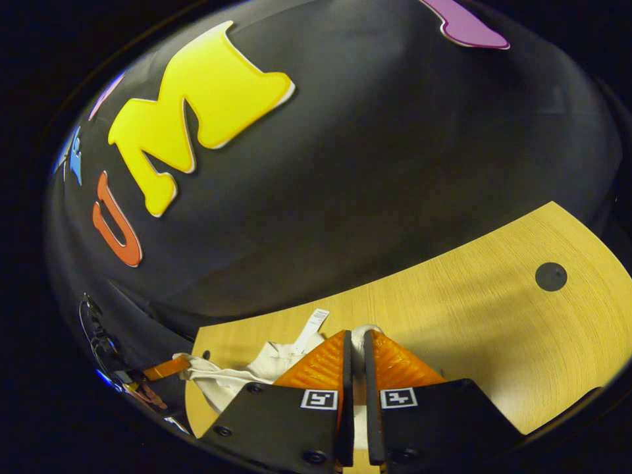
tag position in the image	x=311, y=324
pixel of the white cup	not in this picture
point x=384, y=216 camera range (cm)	30
